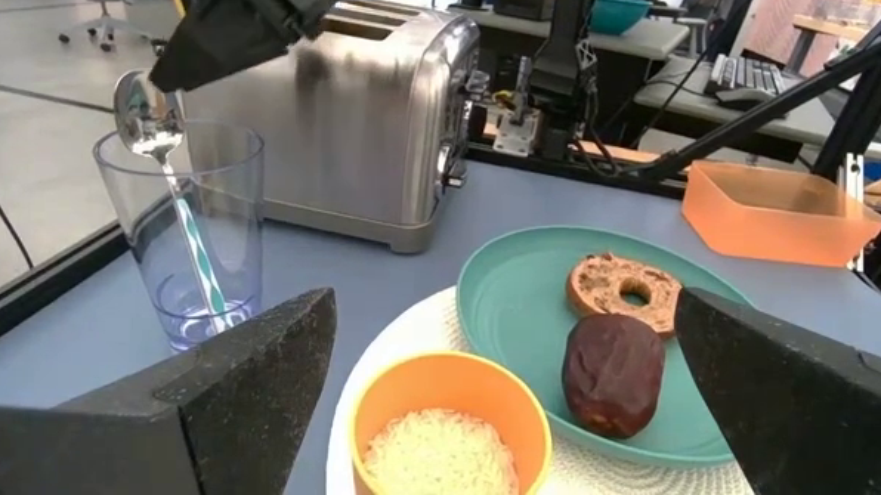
[request] how far is the metal spoon at pixel (147, 111) off the gripper line vertically in the hand cam
(Unit: mm)
[reply] Moving 28 millimeters up aligns it.
[request] Checking: how far is the metal spoon at pixel (147, 111) from my camera right now (mm)?
[reply] It's about 273 millimeters away.
[request] If I wanted my jaws lined up with the metal spoon at pixel (147, 111), how far would I slide sideways (mm)?
[reply] 193 millimeters to the left.
